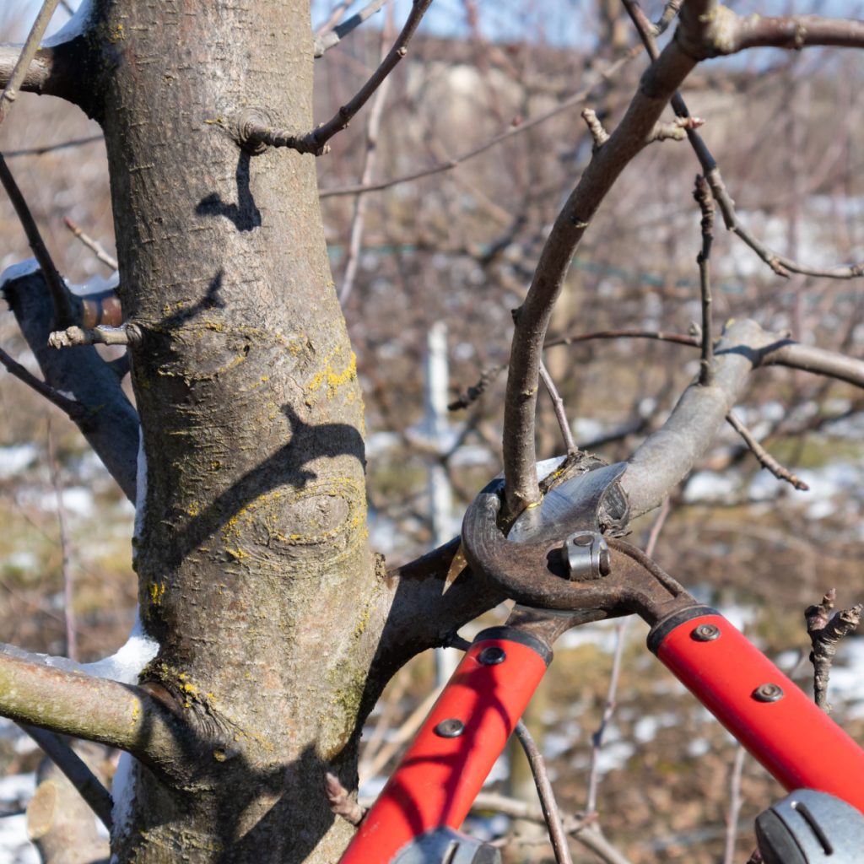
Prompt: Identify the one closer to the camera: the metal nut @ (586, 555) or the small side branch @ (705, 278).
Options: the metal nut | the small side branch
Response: the metal nut

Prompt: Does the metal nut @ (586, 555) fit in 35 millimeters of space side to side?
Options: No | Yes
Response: Yes

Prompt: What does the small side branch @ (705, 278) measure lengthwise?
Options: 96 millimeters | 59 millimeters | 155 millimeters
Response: 96 millimeters

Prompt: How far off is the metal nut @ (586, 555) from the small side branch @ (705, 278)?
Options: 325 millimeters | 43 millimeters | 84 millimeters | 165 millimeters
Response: 165 millimeters

